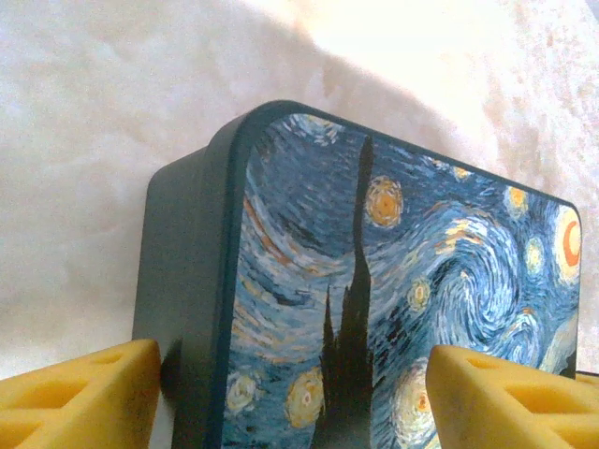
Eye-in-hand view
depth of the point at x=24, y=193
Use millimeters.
The depth of the point at x=24, y=193 is 109 millimetres.
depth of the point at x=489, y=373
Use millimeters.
The depth of the point at x=489, y=373 is 74 millimetres.
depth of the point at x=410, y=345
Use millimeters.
The depth of the point at x=410, y=345 is 94 millimetres.
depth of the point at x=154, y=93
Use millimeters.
The depth of the point at x=154, y=93 is 131 millimetres.
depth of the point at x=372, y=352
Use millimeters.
The depth of the point at x=372, y=352 is 86 millimetres.
